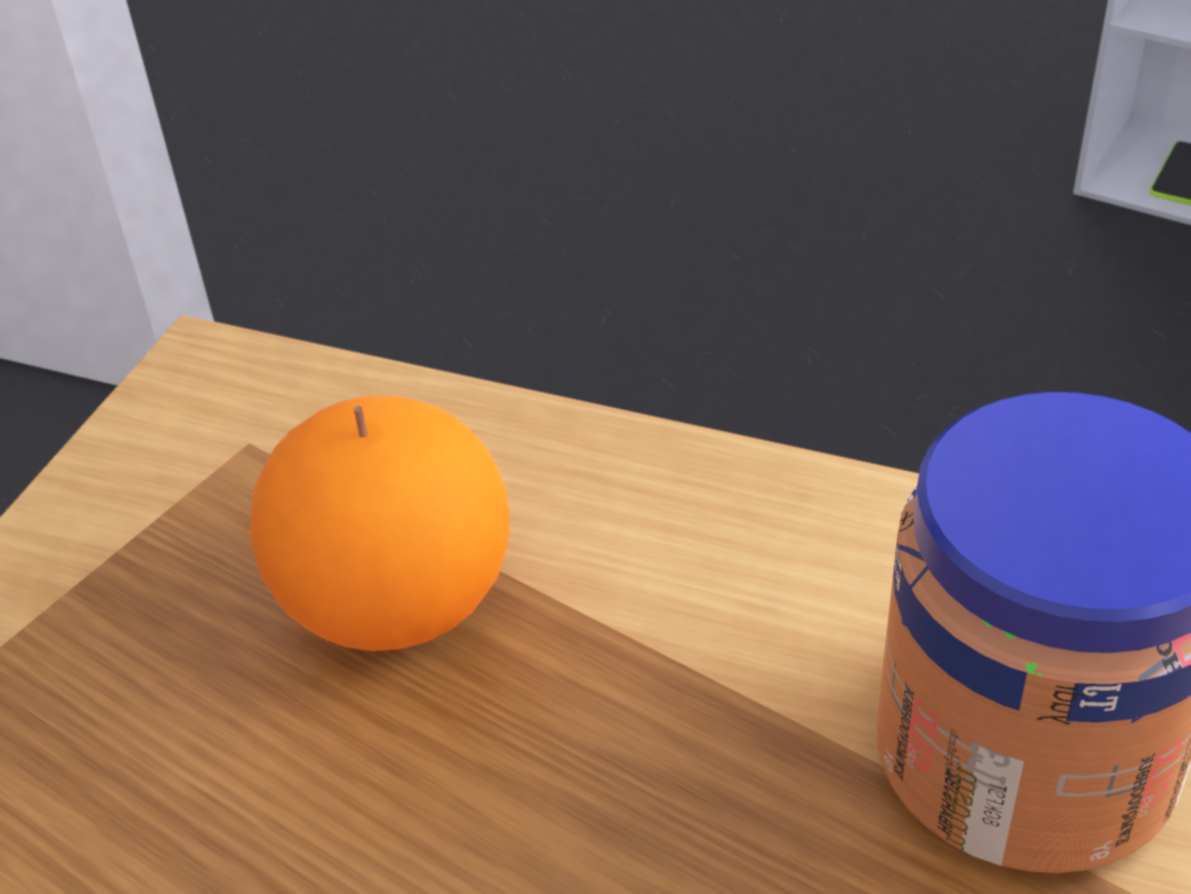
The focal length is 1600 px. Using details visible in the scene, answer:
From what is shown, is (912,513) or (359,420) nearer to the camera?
(912,513)

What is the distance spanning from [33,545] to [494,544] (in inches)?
6.86

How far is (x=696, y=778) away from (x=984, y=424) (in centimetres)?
13.3

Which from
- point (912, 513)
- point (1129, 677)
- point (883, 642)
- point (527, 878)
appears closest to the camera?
point (1129, 677)

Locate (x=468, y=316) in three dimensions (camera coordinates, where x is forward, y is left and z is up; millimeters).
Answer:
(2065, 164, 169)

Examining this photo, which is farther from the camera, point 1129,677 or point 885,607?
point 885,607

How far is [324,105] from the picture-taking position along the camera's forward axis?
2469mm

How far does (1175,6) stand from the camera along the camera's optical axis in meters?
2.04

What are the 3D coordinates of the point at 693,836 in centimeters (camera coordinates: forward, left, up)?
(44.5, -2.7, -10.8)

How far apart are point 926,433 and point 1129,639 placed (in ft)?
4.98

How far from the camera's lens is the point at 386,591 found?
17.94 inches

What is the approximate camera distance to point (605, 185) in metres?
2.27

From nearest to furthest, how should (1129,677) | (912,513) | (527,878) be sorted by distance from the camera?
(1129,677) → (912,513) → (527,878)

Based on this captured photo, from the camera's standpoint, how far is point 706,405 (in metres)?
1.92

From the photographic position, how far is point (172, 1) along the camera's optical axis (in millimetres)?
2748

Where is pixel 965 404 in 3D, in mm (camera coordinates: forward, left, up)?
(1892, -438, 50)

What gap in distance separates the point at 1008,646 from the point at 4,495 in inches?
66.29

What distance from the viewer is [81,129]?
1714 mm

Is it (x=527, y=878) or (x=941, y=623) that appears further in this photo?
(x=527, y=878)

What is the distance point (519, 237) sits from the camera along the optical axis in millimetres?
2186

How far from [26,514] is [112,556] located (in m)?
0.04

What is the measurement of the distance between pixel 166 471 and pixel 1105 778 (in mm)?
334

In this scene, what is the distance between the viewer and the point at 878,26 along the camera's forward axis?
255.9 centimetres
